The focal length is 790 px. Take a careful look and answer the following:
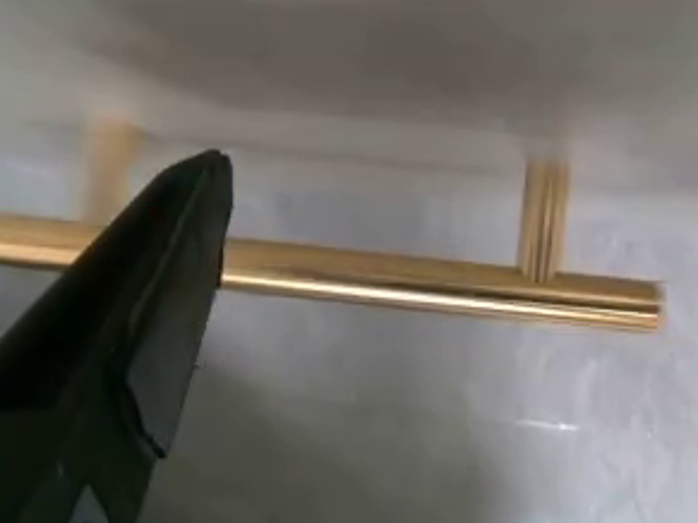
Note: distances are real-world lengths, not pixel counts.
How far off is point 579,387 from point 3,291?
16.72 inches

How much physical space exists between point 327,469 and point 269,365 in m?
0.09

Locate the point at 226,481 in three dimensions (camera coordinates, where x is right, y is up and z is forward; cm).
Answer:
(-8.7, -16.2, 61.7)

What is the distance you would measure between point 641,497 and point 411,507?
0.17 meters

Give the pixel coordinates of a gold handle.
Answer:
(308, 274)

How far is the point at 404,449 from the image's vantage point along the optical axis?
0.59 meters

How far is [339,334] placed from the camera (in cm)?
58.7

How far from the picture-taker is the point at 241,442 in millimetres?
616

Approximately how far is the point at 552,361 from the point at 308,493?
20.6 cm

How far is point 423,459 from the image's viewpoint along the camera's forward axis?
0.59 metres

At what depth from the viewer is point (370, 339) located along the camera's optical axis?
58.7 centimetres

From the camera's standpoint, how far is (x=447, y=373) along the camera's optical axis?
1.917 ft

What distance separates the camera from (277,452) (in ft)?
2.01

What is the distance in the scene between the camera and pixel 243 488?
615 mm

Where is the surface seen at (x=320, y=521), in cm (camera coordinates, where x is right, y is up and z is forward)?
(-1.8, -19.0, 60.2)
